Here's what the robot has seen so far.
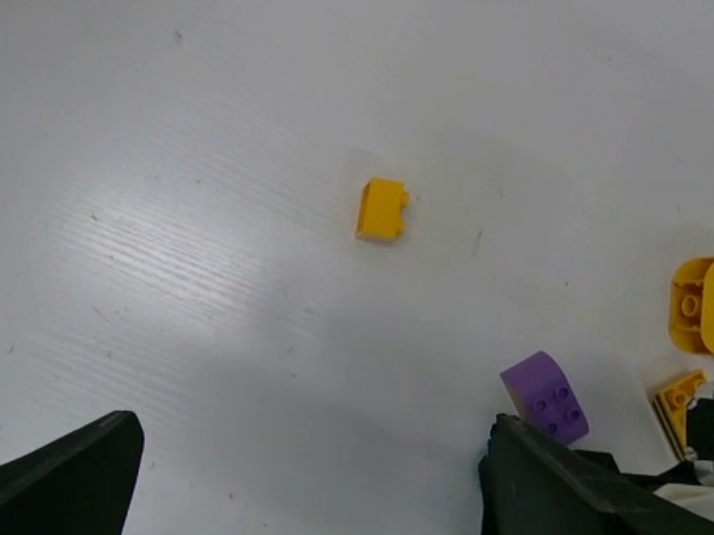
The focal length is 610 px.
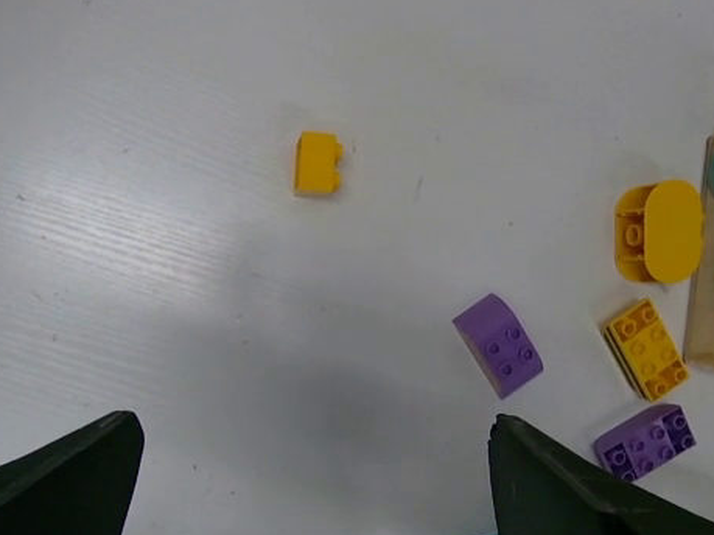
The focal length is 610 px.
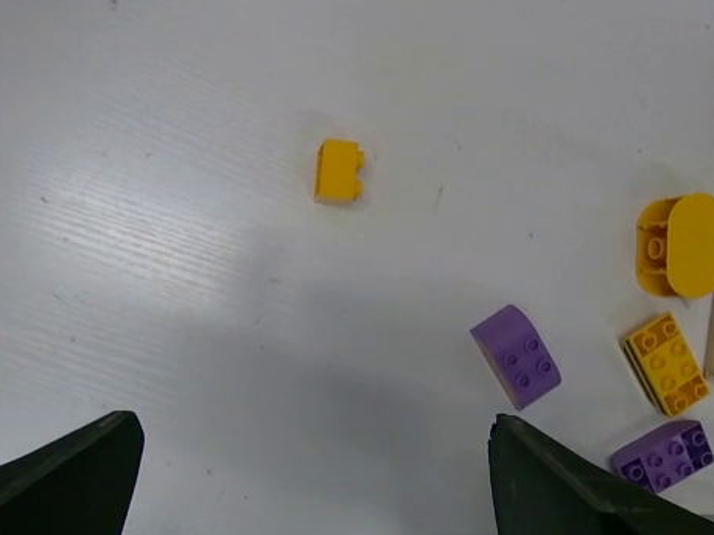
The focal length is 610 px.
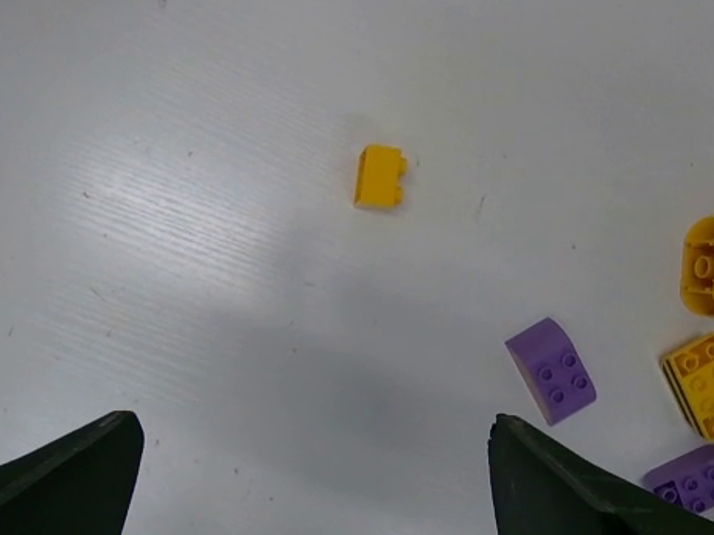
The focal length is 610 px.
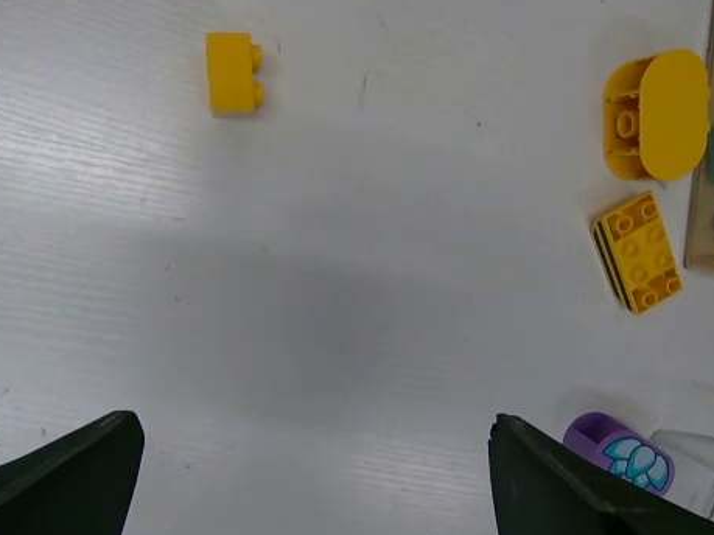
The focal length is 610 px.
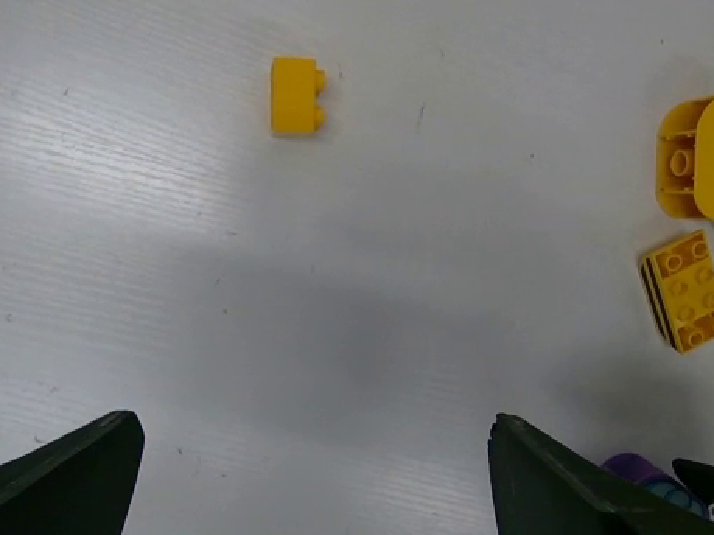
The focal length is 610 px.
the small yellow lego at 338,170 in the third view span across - 2.4 centimetres
